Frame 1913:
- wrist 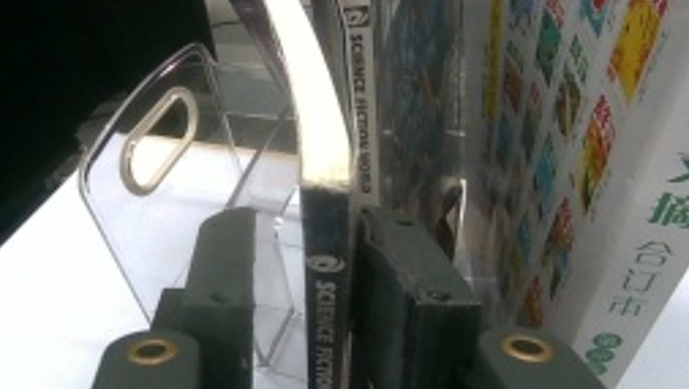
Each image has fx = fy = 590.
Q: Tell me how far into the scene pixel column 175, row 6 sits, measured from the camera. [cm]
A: It's 138.8 centimeters away.
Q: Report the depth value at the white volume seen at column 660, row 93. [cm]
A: The depth is 12.7 centimeters.
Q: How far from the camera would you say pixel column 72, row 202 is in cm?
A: That's 49.9 centimeters.
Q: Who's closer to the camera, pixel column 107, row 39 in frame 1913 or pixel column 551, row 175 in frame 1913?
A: Pixel column 551, row 175 in frame 1913 is nearer.
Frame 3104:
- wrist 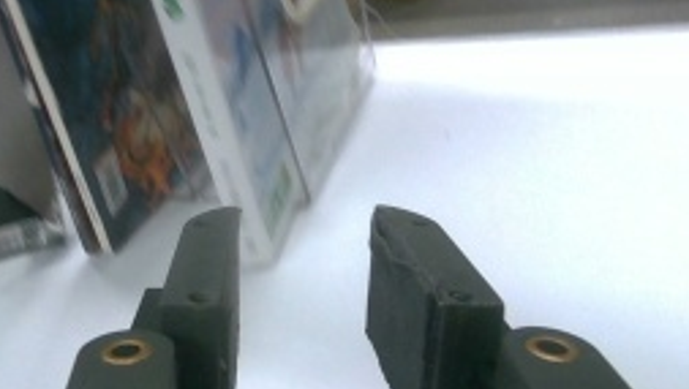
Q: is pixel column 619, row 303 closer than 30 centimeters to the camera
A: Yes.
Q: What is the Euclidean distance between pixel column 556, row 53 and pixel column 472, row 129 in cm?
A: It's about 8.9 centimeters.
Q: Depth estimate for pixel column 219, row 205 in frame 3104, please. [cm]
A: Approximately 35.9 centimeters.
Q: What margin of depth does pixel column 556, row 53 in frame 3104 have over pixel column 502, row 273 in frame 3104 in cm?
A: About 12.1 centimeters.
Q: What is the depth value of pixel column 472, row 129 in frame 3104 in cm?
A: It's roughly 36.2 centimeters from the lens.
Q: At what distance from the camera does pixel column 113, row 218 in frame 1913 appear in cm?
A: Depth: 31.4 centimeters.
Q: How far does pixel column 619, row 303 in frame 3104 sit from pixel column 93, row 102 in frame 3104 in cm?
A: The distance is about 25.8 centimeters.
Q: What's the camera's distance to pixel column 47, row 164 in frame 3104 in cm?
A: 31.4 centimeters from the camera.
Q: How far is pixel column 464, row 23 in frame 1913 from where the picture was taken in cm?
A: Close to 31.3 centimeters.
